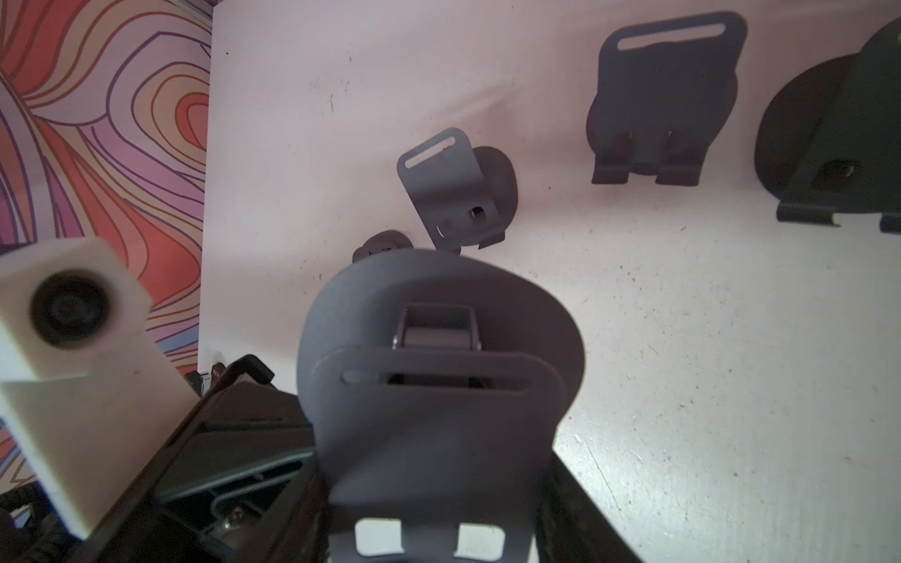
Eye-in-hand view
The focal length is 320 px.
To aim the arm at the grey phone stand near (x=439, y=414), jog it zero centimetres right and three centimetres up.
